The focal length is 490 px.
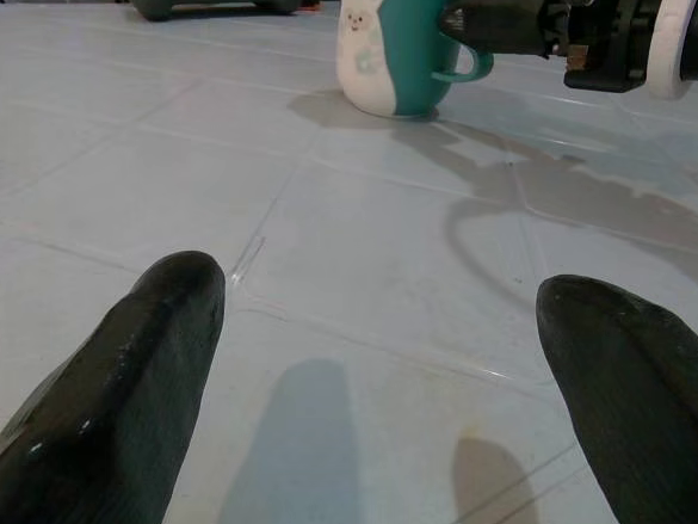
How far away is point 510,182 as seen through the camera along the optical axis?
0.259 metres

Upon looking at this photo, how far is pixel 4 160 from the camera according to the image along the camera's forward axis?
0.236m

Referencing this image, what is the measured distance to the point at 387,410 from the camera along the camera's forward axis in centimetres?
13.4

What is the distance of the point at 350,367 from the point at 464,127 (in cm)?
22.7

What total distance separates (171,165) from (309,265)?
0.358 feet

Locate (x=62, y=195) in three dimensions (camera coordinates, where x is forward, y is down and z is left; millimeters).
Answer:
(213, -30, 127)

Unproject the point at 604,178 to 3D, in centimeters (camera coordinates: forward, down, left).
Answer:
(27.2, -4.7, -14.4)

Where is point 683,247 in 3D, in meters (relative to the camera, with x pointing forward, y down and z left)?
(0.217, -0.006, -0.150)

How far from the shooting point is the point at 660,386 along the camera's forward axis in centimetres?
6.6

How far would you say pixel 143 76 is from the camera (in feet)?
1.190

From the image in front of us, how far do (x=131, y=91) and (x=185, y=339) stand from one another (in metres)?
0.315

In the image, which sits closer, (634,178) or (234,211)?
(234,211)

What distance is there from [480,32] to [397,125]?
8.2cm

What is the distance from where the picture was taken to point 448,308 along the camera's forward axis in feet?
0.558

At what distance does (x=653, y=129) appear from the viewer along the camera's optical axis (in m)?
0.354

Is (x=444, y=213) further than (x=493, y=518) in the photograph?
Yes

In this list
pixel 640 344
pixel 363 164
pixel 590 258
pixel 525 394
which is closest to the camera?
pixel 640 344

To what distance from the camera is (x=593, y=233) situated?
0.220m

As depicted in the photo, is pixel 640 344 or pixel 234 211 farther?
pixel 234 211

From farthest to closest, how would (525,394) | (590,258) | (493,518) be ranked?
(590,258) → (525,394) → (493,518)

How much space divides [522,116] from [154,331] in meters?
0.341

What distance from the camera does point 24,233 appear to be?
187 millimetres

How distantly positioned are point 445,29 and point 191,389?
9.61 inches
